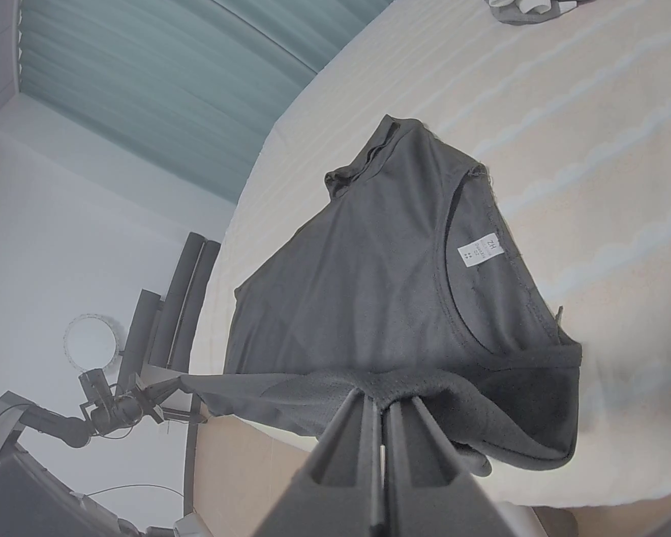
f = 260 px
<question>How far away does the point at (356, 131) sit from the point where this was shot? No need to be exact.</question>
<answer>Its depth is about 18 in.</answer>
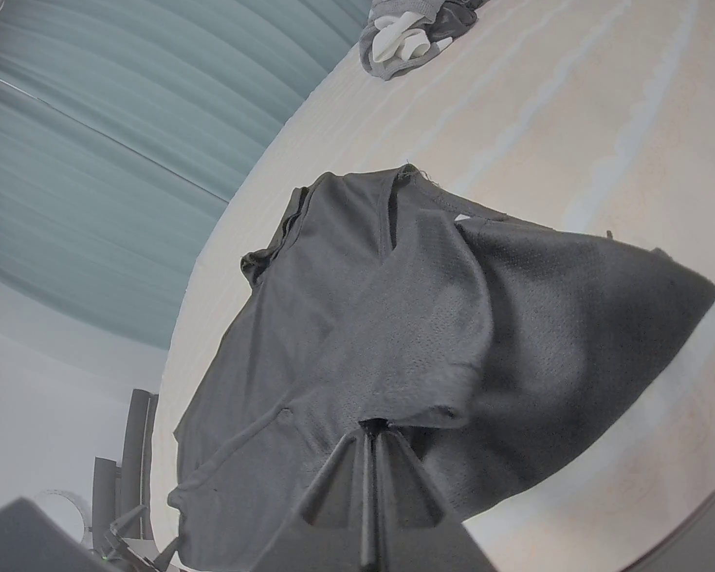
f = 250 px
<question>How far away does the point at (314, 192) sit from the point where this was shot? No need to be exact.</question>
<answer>Its depth is about 11 in.</answer>
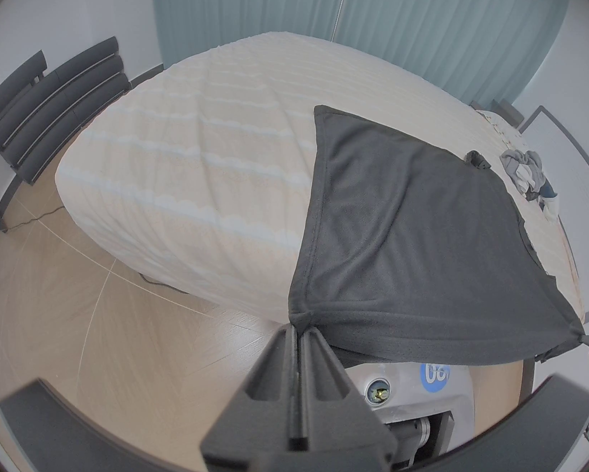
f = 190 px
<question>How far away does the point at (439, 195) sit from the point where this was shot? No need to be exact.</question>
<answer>Its depth is about 10 in.</answer>
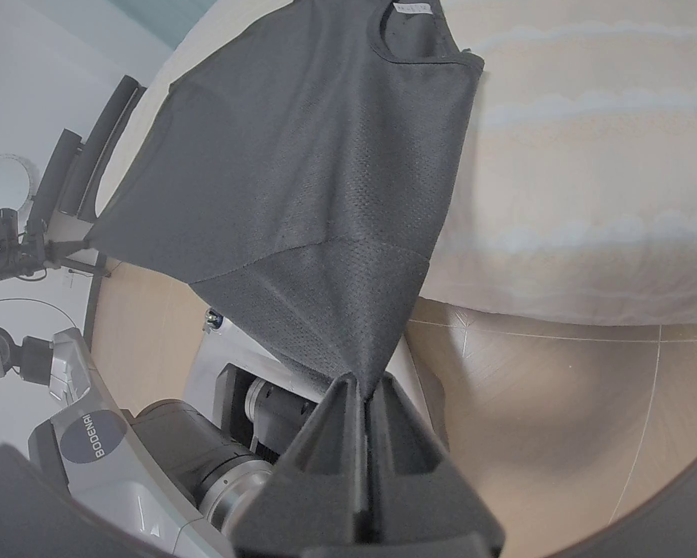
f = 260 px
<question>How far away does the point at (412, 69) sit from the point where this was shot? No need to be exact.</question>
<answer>Its depth is about 5 in.</answer>
